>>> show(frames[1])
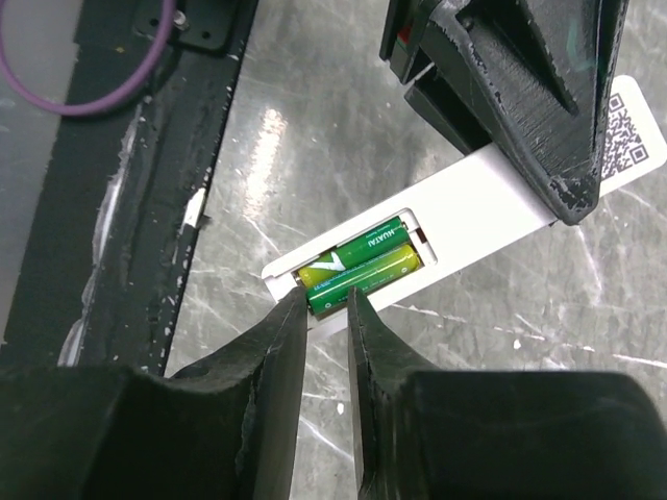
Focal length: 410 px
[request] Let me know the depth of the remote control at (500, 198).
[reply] The camera is 0.142 m from the remote control at (500, 198).
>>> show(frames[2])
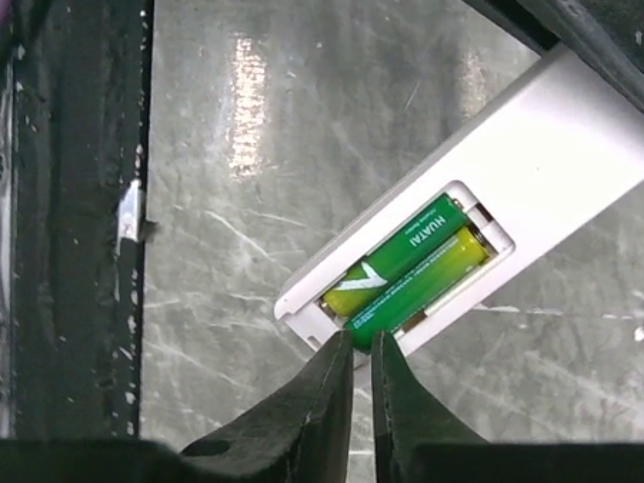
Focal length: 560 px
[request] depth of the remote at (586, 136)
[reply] I'd estimate 0.120 m.
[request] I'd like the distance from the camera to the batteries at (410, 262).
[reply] Approximately 0.137 m.
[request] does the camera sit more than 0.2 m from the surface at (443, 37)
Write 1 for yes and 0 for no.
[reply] 1
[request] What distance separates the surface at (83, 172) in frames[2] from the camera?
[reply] Roughly 0.291 m from the viewpoint.
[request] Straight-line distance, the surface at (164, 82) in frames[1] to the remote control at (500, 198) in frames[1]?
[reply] Around 0.278 m.
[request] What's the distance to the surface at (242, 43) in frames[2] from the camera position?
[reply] It's about 0.285 m away.
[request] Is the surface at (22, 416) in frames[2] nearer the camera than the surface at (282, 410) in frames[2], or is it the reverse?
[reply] The surface at (282, 410) in frames[2] is nearer the lens.
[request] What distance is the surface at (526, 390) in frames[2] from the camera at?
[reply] It's roughly 0.278 m from the lens.
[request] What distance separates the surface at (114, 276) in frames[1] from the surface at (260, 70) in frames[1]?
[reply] Just about 0.192 m.
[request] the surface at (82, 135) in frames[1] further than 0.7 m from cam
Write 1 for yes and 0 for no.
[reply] 0
